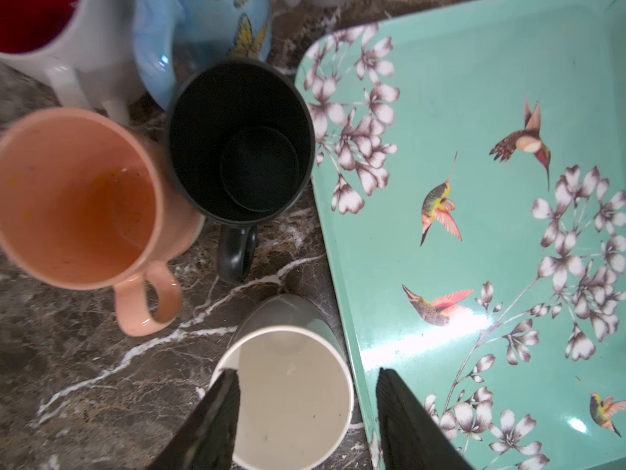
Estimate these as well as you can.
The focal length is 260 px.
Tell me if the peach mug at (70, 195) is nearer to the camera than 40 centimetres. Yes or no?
Yes
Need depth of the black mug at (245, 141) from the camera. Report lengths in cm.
About 22.1 centimetres.
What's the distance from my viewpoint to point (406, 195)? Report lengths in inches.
Maybe 9.4 inches.
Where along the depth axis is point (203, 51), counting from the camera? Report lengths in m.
I'd say 0.164 metres.
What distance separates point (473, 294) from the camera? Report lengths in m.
Maybe 0.251 metres.
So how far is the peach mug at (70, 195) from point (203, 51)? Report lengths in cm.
Estimated: 12.8 centimetres.
